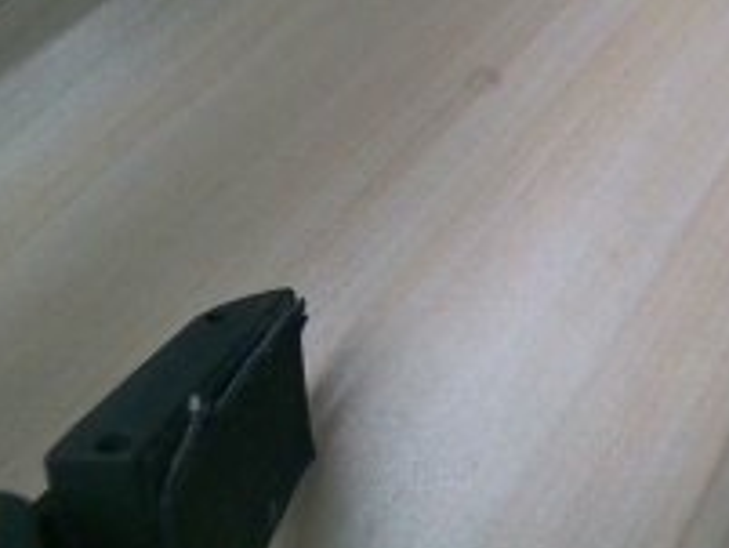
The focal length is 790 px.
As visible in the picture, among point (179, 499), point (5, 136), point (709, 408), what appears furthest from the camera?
point (5, 136)

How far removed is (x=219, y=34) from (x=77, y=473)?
0.335 ft

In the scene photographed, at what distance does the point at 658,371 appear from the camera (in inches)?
4.18

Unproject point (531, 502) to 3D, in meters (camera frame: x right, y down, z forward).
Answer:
(0.022, 0.030, 0.101)

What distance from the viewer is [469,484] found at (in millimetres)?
103

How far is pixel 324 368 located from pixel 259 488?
3.2cm

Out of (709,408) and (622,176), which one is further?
(622,176)

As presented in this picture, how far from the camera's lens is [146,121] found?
0.142 meters

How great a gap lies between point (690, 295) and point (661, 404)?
0.060ft

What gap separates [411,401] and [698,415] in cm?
4.0

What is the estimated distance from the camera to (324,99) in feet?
0.457

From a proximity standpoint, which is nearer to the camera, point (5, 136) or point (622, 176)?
point (622, 176)

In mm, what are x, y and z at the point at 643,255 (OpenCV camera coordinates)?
(43, -3, 116)

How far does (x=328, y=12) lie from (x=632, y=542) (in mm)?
106

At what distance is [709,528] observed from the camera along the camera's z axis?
95mm

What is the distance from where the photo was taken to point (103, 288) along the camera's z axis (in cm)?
12.7

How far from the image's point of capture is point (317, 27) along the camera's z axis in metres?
0.148

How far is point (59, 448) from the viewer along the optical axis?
0.224 ft

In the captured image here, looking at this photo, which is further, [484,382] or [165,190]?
[165,190]

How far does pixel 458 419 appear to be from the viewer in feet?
0.354

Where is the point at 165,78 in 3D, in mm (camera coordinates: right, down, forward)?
(-33, -34, 147)

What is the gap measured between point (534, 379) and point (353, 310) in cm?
2.9

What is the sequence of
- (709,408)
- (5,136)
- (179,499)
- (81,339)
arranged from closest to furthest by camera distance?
(179,499)
(709,408)
(81,339)
(5,136)
